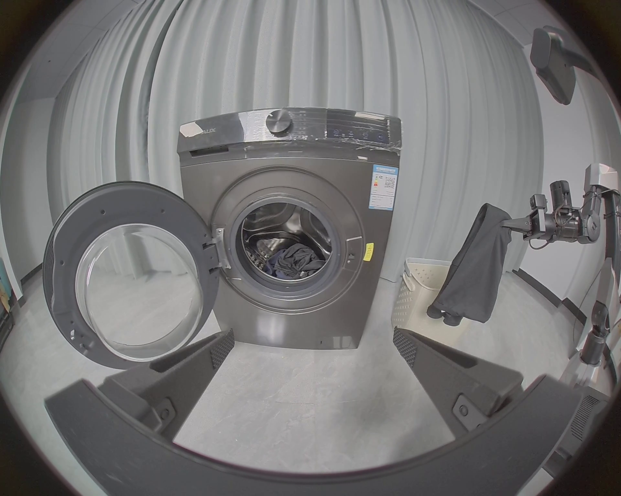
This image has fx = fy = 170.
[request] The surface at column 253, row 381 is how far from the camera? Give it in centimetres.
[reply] 51.1 centimetres
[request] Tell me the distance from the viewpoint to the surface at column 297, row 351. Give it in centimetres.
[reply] 65.1 centimetres
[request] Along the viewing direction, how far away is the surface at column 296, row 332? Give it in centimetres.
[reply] 60.3 centimetres
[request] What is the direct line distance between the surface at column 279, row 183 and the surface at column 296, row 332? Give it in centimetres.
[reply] 53.1 centimetres
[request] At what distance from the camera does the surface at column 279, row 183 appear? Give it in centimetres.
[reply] 40.4 centimetres
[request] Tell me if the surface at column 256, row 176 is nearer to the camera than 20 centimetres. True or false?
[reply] False
